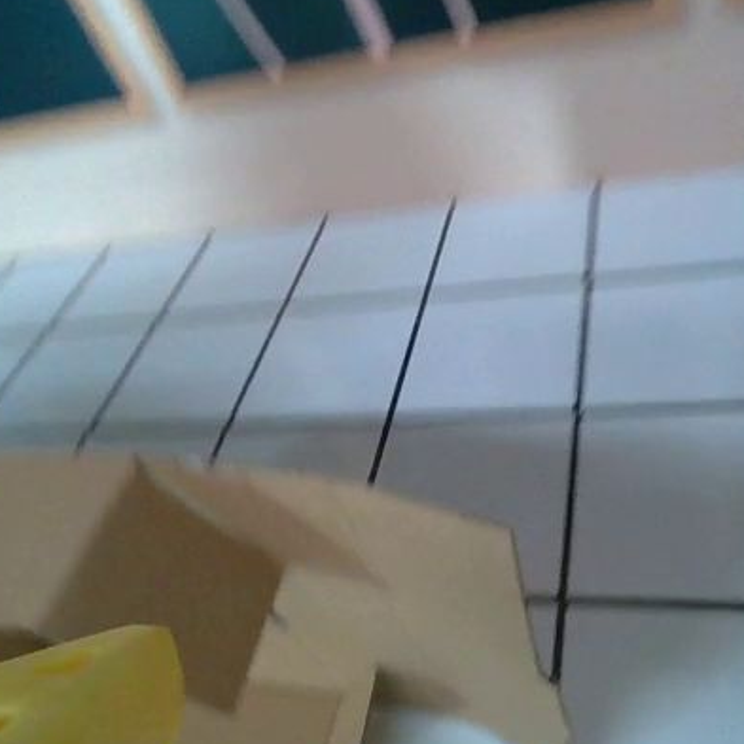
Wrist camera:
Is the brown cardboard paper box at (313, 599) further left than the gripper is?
yes
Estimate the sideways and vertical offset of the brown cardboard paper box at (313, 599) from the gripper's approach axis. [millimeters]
left 48; down 94
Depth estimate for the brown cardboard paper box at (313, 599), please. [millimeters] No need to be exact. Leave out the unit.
237
